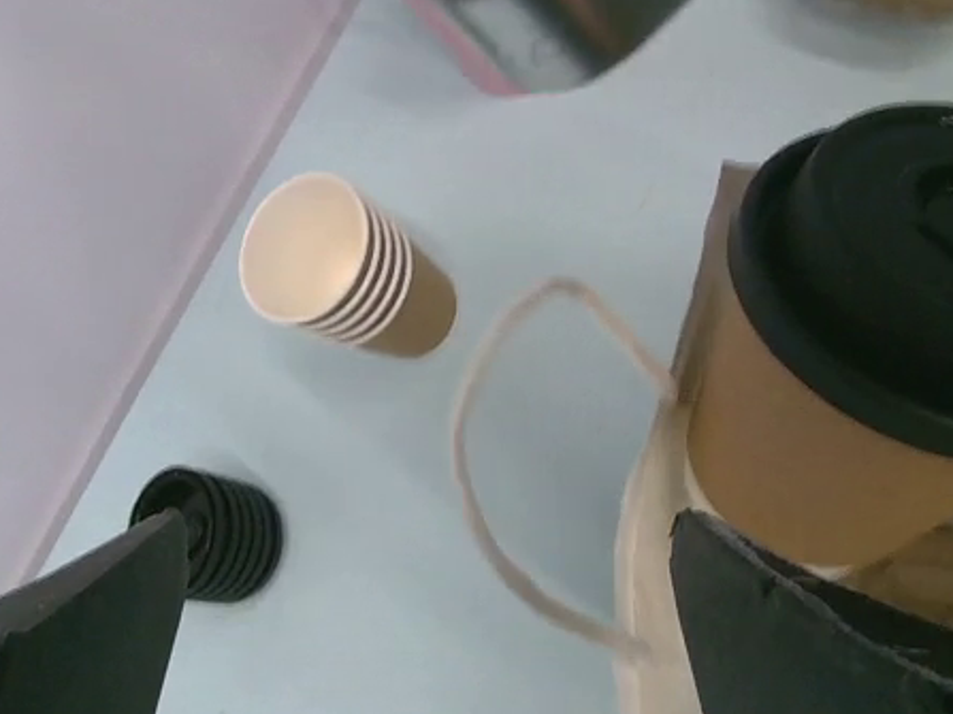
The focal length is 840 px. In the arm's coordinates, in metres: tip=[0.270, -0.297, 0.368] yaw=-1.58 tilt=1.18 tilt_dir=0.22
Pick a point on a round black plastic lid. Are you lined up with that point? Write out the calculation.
Round black plastic lid: at (894, 246)
Spot straight below the gripper: (746, 588)
Error right in the picture ≈ 0.081 m
Error up in the picture ≈ 0.053 m
Picture right, in the arm's axes = (cos(yaw), sin(yaw)) = (cos(-1.58), sin(-1.58)) = (-0.009, -1.000)
Picture up, in the arm's axes = (-sin(yaw), cos(yaw)) = (1.000, -0.009)
Move = error right × picture right + error up × picture up = 0.081 × (-0.009, -1.000) + 0.053 × (1.000, -0.009) = (0.052, -0.081) m
Goal = tip + move = (0.270, -0.297) + (0.052, -0.081) = (0.322, -0.378) m
Distance to move = √(0.052² + (-0.081)²) = 0.096 m
Lined up (within 0.02 m)? 0.096 ≥ 0.02, so no
